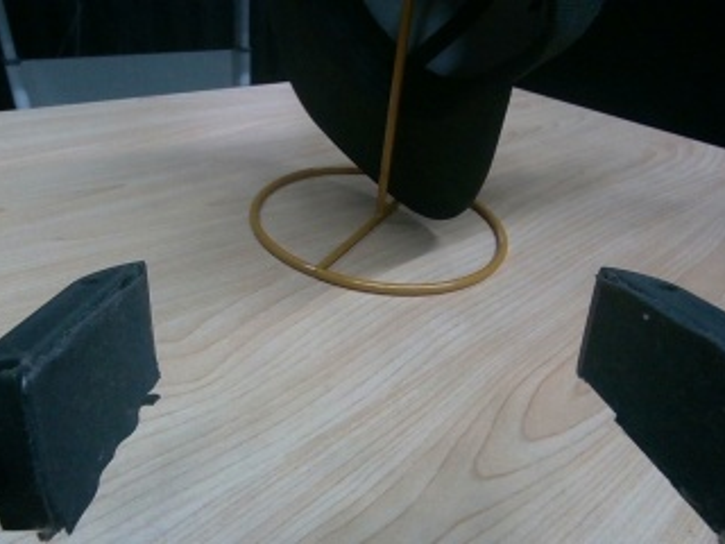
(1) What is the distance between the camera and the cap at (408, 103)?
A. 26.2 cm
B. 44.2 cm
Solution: A. 26.2 cm
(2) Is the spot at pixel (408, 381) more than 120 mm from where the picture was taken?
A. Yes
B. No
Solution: A. Yes
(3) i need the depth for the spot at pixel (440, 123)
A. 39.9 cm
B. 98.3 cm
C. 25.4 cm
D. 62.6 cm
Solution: C. 25.4 cm
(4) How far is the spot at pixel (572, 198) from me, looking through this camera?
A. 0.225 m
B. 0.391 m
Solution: B. 0.391 m
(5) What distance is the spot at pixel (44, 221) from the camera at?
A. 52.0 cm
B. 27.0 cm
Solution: B. 27.0 cm
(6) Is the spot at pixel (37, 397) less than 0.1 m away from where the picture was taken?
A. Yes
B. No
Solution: A. Yes
